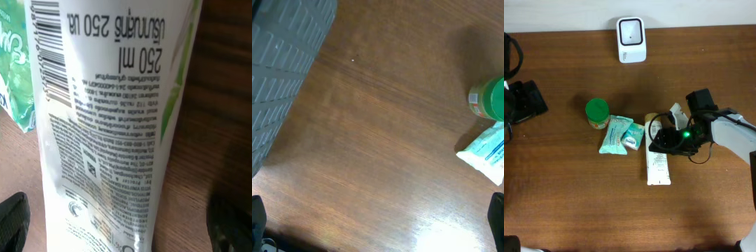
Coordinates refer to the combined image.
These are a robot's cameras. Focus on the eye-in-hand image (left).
the barcode at x=49, y=46 lateral displacement relative to the gripper (mm; use signs: + is right): -16
range to the barcode at x=49, y=46 (mm): 58
Wrist image vertical direction from the gripper's centerline for the barcode at x=49, y=46: up
